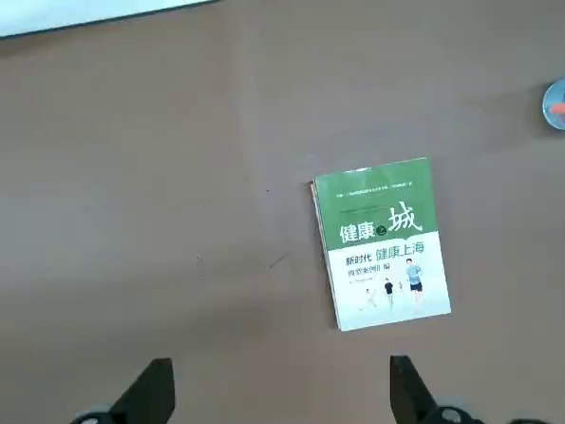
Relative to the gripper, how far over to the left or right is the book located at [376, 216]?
Estimate: 0.114 m to the right.
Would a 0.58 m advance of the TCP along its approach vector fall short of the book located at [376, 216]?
no
